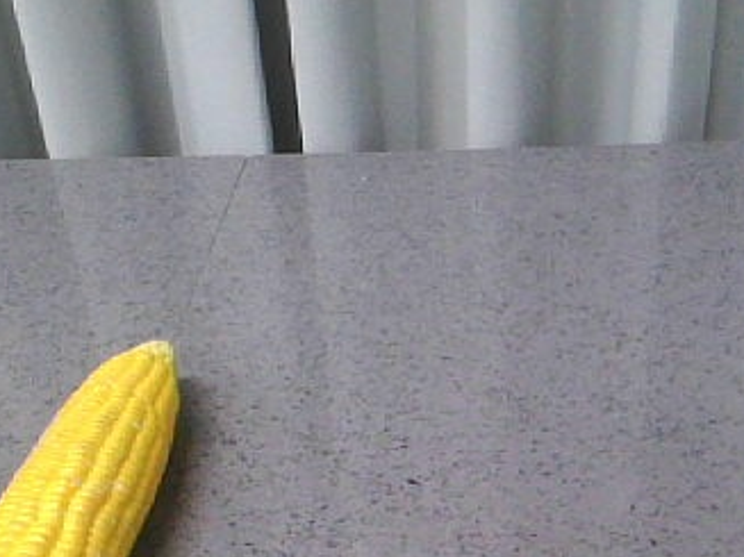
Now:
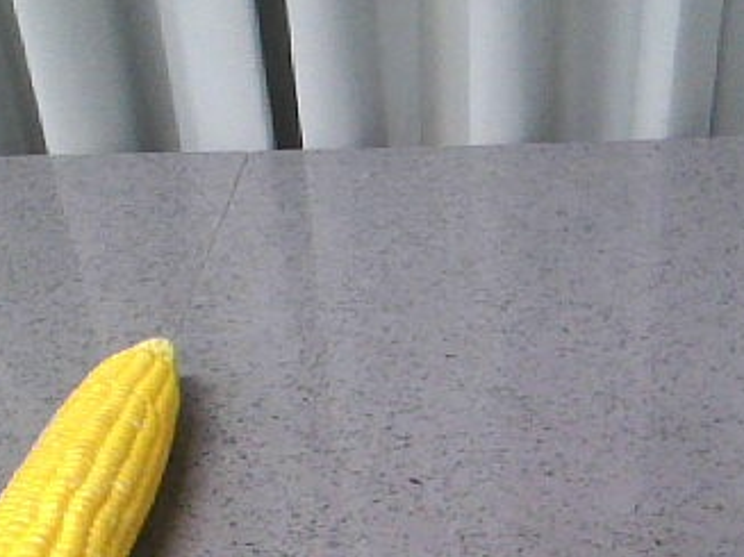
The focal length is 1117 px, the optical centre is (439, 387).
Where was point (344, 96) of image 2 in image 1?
[342, 99]
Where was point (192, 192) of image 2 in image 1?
[191, 195]
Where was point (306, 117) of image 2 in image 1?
[305, 120]
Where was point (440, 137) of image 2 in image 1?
[437, 140]
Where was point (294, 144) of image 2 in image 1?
[293, 148]
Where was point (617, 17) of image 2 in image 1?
[614, 20]
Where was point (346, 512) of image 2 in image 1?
[345, 512]
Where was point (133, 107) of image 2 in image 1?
[132, 111]
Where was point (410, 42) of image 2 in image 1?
[408, 45]
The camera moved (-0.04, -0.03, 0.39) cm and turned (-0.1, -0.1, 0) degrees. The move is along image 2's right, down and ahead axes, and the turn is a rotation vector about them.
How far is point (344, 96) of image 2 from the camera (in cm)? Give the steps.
In image 1: (342, 99)
Lens distortion: small
With the camera's turn undone = (342, 99) rotated by (0.1, 0.1, 0) degrees = (344, 97)
Parallax in y = 97 - 96 = 1 px, too small to triangulate
Depth by eye ≈ 75.1 cm
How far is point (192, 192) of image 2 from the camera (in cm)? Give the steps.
In image 1: (191, 195)
Lens distortion: small
With the camera's turn undone = (191, 195) rotated by (0.1, 0.1, 0) degrees = (193, 193)
Parallax in x = 193 - 192 = 1 px, too small to triangulate
Depth by eye ≈ 70.0 cm
